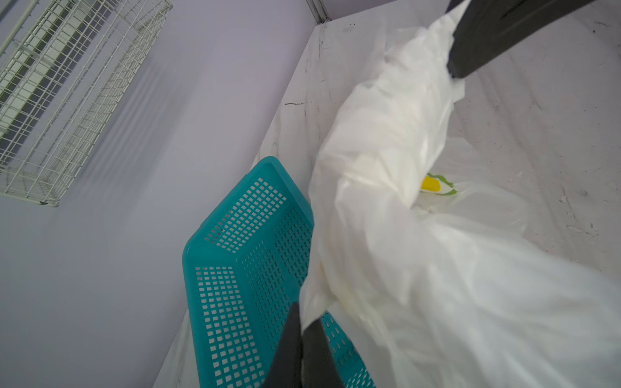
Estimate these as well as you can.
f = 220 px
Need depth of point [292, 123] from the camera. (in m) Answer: About 0.564 m
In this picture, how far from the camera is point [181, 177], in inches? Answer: About 18.9 in
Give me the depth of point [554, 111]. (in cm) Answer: About 28.6 cm
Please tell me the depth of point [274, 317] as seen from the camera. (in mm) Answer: About 391 mm
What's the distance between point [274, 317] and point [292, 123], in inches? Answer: About 16.2 in
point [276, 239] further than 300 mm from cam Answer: Yes
